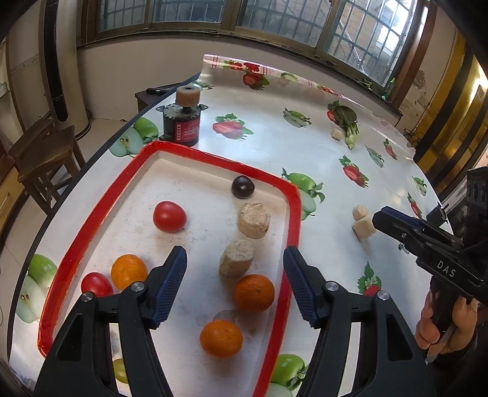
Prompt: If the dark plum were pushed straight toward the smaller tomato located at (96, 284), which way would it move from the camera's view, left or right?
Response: left

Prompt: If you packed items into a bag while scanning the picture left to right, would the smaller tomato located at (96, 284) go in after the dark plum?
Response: no

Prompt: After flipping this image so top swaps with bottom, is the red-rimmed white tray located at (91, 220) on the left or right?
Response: left

